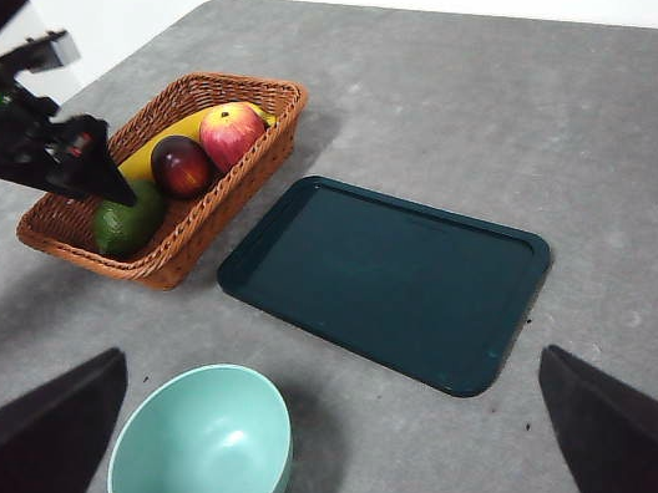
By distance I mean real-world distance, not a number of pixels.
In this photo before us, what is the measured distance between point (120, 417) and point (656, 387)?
0.400 m

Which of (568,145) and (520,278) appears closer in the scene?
(520,278)

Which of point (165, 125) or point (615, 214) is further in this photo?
point (165, 125)

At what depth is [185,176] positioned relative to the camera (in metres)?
0.576

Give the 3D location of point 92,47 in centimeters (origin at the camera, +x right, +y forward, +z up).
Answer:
(-53.0, 126.0, 44.8)

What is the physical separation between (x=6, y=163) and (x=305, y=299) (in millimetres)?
263

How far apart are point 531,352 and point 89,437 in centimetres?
37.1

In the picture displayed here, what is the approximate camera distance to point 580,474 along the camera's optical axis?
0.107 meters

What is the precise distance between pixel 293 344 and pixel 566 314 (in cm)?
21.8

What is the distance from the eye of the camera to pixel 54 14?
1253mm

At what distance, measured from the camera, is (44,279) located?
59.0 centimetres

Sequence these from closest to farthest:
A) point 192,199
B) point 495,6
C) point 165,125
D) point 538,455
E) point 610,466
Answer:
point 610,466 → point 538,455 → point 192,199 → point 165,125 → point 495,6

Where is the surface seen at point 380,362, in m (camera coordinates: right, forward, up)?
(0.040, 0.438, -0.090)

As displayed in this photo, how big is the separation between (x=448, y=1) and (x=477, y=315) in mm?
535

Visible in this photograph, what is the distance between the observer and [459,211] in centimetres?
53.2

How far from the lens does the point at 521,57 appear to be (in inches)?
26.95

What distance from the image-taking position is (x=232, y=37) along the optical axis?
34.88 inches

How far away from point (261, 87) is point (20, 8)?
278 mm

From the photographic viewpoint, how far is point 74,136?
0.456 meters

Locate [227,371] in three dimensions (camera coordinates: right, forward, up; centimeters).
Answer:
(-7.1, 39.8, -8.8)

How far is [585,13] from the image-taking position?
2.313 ft

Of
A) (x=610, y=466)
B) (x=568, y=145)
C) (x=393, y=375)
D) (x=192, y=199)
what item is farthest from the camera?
(x=192, y=199)
